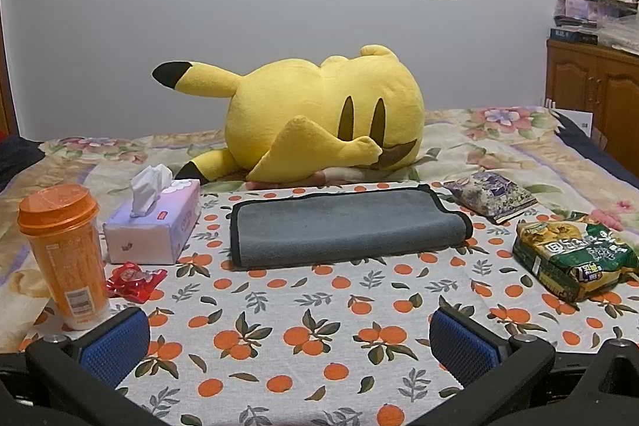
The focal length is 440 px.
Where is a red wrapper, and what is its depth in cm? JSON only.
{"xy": [132, 279], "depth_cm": 45.9}
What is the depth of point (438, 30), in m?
1.730
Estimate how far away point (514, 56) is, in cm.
178.2
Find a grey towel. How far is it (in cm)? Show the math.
Position in the image: (347, 227)
Opposite edges: (229, 237), (466, 215)
Size in the image = sqrt((466 - 229)**2 + (237 - 215)**2) = 238 px
True size ~ 30.3 cm
Depth = focal length * true size / size in the image = 440 * 30.3 / 238 = 56.0 cm
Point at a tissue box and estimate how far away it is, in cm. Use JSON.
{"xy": [153, 228], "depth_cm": 49.7}
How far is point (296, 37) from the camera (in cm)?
172.4
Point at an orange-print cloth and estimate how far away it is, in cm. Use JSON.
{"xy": [301, 331], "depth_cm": 39.6}
